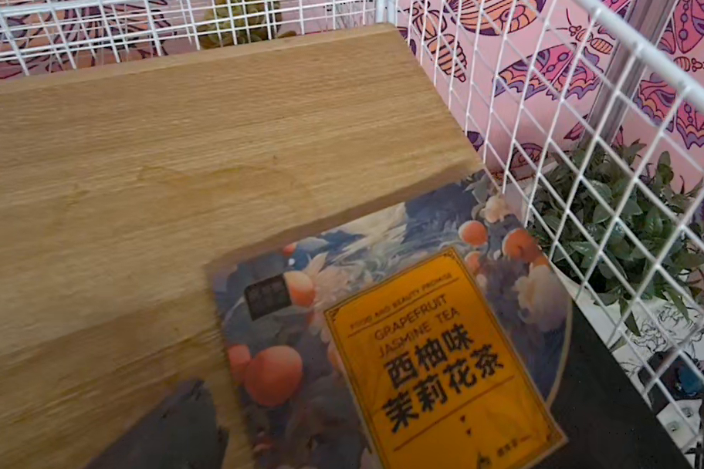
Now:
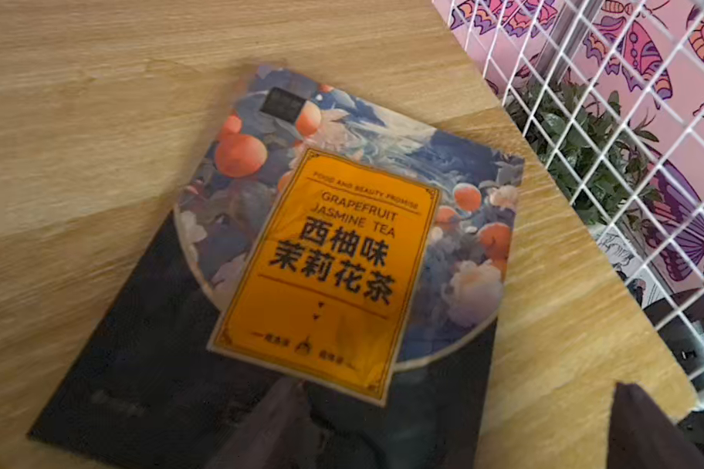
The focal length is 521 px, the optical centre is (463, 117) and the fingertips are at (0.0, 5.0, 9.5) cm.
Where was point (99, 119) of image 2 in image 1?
[84, 233]
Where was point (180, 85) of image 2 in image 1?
[168, 192]
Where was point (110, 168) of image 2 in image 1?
[88, 285]
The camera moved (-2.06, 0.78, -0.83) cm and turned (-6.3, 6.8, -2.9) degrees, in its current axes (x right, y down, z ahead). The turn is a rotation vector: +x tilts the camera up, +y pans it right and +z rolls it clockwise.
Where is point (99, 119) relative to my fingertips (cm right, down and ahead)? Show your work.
Same point in image 1: (84, 233)
Lens distortion: small
With the camera's turn undone = (84, 233) rotated by (6.3, -6.8, 2.9) degrees = (-17, 160)
Parallax in x = -17 - 99 = -116 px
Pixels from centre = -17 - 463 = -480 px
Depth = (focal length * move right - pixels from centre * move ahead) / parallax = (521 * (-2.06) - (-480) * (-0.83)) / (-116) = (-1073.26 - 398.4) / (-116) = -1471.66 / (-116) = 12.7 cm
Right of the camera = (x - centre x) * depth / focal length = (99 - 463) * 12.7 / 521 = -8.9 cm
Down from the camera = (y - centre y) * depth / focal length = (119 - 117) * 12.7 / 521 = 0.0 cm
From the fingertips = (right, down, depth) - fingertips = (-8.9, 0.0, 12.7) - (0.0, 5.0, 9.5) = (-8.9, -5.0, 3.2) cm
Between the fingers? no
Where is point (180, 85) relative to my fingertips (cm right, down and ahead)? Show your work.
Same point in image 1: (168, 192)
Lens distortion: small
With the camera's turn undone = (168, 192) rotated by (6.3, -6.8, 2.9) degrees = (81, 120)
Parallax in x = 81 - 180 = -99 px
Pixels from centre = 81 - 463 = -382 px
Depth = (focal length * move right - pixels from centre * move ahead) / parallax = (521 * (-2.06) - (-382) * (-0.83)) / (-99) = (-1073.26 - 317.06) / (-99) = -1390.32 / (-99) = 14.0 cm
Right of the camera = (x - centre x) * depth / focal length = (180 - 463) * 14.0 / 521 = -7.6 cm
Down from the camera = (y - centre y) * depth / focal length = (85 - 117) * 14.0 / 521 = -0.9 cm
From the fingertips = (right, down, depth) - fingertips = (-7.6, -0.9, 14.0) - (0.0, 5.0, 9.5) = (-7.6, -5.9, 4.5) cm
Between the fingers? no
